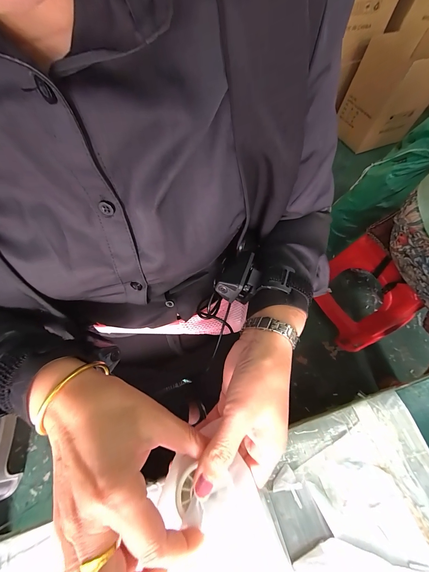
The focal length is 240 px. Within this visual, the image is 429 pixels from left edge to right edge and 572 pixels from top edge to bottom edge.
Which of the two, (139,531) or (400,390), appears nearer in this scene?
(139,531)

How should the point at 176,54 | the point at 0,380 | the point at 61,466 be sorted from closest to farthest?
the point at 176,54 < the point at 61,466 < the point at 0,380

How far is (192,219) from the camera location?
184 millimetres

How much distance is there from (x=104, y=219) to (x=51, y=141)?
5.4 centimetres

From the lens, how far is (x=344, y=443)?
0.254 m

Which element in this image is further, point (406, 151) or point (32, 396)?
point (406, 151)

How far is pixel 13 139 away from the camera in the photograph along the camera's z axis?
12.6 centimetres

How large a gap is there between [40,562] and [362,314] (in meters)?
1.281

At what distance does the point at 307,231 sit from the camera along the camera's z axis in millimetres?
289

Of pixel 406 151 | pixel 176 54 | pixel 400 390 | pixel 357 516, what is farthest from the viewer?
pixel 406 151

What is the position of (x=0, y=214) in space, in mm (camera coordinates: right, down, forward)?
(-141, -47, 154)

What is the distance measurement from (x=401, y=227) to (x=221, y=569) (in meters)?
0.777

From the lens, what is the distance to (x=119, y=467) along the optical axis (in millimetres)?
152

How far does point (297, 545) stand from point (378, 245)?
0.780m

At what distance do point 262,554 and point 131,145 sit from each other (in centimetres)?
32.1

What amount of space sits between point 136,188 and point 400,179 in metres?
1.056

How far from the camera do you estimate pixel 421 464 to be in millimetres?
248

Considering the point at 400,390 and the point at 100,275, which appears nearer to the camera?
the point at 100,275

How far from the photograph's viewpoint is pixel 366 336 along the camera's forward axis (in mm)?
957

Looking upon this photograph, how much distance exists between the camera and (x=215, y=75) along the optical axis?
0.133 m

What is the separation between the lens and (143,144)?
0.132 m

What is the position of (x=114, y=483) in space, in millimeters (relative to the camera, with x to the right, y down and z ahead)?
(-62, 122, 145)

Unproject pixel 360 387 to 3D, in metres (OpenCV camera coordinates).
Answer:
(0.610, 0.422, 0.983)
